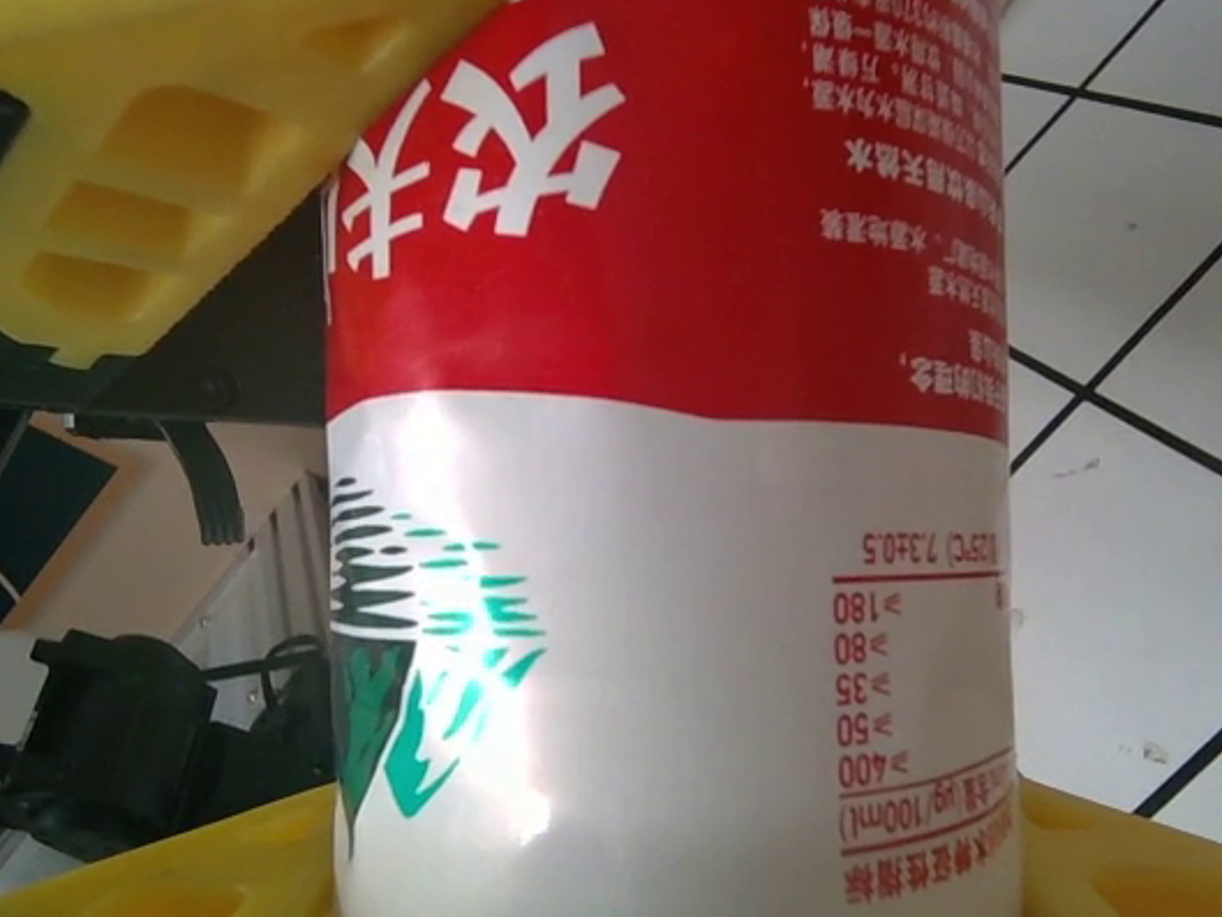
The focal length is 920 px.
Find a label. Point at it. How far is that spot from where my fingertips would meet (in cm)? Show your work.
Where the fingertips would meet: pixel (664, 829), depth: about 9.3 cm
Label: pixel (668, 280), depth: about 5.5 cm
Ahead = object depth - fingertip depth = 5.5 - 9.3 = -3.8 cm
Right of the fingertips: about -0.1 cm
Down from the fingertips: about -4.7 cm
Distance = sqrt(ahead^2 + right^2 + down^2) = sqrt((-3.8)^2 + (-0.1)^2 + (-4.7)^2) = 6.0 cm
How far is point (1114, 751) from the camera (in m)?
0.234
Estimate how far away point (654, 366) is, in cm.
5.5
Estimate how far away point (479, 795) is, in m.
0.056
